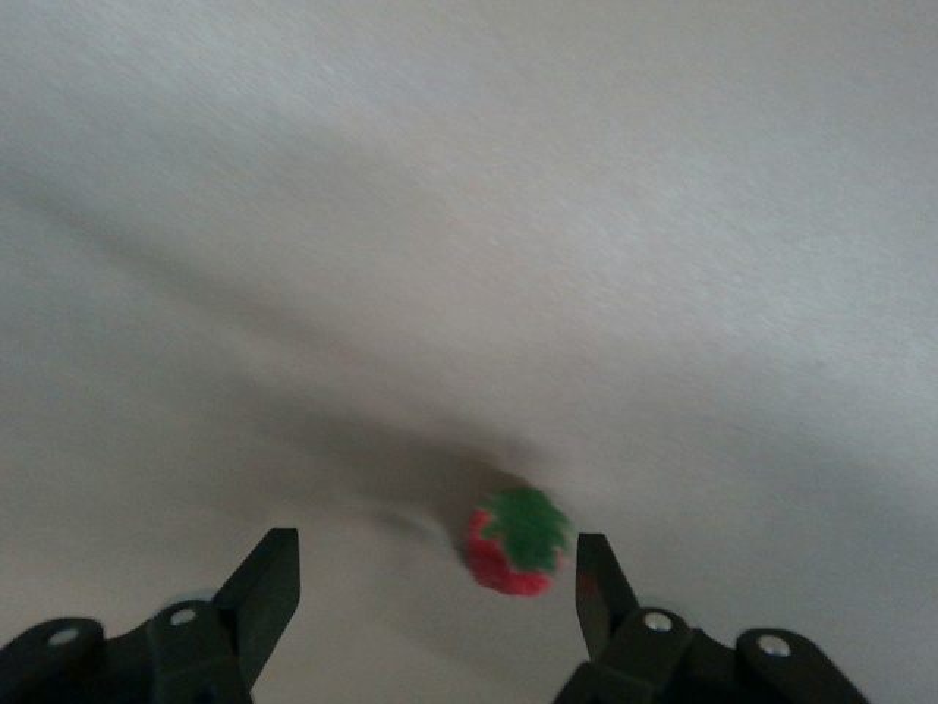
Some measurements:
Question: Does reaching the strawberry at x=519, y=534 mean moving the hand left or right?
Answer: Right.

